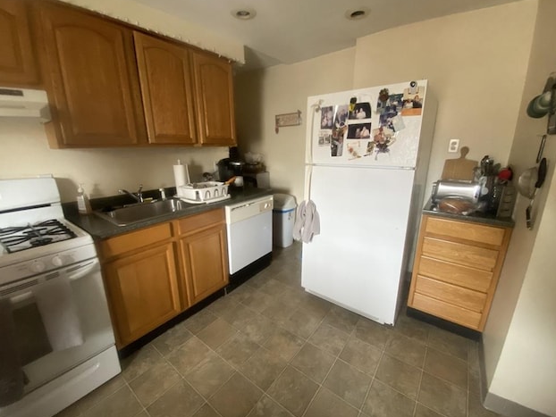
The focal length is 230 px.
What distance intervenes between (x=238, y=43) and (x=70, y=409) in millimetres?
2956

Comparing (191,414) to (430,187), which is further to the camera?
(430,187)

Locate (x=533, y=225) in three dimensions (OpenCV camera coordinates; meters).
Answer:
(1.20, 0.08, 1.09)

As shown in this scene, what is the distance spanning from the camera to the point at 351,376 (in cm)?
141

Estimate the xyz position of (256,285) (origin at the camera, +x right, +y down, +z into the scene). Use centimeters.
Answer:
(-21, 77, 232)

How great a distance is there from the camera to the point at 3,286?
0.96 metres

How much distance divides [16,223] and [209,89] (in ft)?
5.36

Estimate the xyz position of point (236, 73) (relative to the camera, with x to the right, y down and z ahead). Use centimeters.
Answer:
(-61, -198, 341)

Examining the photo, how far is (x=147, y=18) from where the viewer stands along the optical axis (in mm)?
1642

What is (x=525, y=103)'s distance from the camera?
160 centimetres

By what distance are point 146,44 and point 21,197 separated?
1.27 m

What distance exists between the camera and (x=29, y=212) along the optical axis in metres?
1.40

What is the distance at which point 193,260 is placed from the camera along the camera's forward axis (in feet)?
5.97

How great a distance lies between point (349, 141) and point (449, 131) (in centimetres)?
105

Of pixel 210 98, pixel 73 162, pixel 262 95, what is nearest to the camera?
pixel 73 162

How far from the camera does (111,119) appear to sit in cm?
155

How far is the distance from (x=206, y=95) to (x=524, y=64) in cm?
244

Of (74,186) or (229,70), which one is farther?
(229,70)

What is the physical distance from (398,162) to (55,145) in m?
2.12

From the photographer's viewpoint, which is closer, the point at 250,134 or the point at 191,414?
the point at 191,414

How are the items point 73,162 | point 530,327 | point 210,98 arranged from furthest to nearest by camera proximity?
point 210,98
point 73,162
point 530,327

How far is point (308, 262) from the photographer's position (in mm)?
2053

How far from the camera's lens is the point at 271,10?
5.74 feet
